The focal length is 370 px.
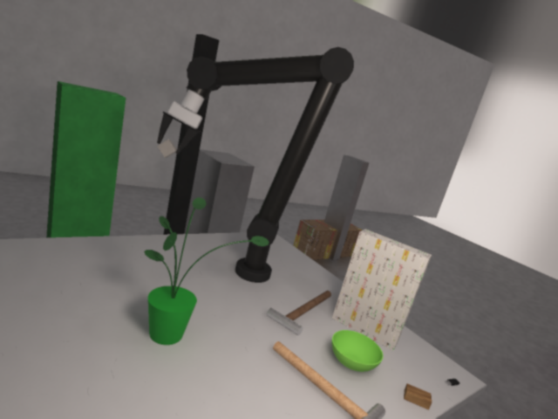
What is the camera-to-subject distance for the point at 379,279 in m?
1.05

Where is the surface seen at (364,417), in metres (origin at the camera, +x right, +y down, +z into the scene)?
(0.175, 0.429, 0.758)

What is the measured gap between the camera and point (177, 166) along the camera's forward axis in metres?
2.59

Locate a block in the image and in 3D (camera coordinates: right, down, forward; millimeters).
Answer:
(418, 396), at (326, 438, 862)

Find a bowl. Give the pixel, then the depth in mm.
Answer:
[356,350], 1000 mm

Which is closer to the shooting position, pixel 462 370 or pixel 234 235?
pixel 462 370

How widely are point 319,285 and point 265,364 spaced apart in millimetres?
512

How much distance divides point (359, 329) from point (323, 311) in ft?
0.42

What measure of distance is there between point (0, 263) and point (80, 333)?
383 millimetres

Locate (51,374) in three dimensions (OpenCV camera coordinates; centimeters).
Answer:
(-43.6, 31.6, 70.6)

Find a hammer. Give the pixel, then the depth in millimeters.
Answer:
[296,313], 1078 millimeters

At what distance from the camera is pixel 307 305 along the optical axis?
1133 mm

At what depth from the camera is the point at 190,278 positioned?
1172 millimetres

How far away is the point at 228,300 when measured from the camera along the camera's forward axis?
1.10m

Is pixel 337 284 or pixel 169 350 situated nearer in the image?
pixel 169 350

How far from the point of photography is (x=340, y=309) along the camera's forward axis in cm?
112.6

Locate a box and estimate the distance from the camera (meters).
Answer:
[380, 287], 1.053 meters

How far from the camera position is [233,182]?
264.8 cm

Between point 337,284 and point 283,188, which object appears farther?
point 337,284

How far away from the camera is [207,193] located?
8.847ft

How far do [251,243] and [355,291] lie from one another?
0.36m
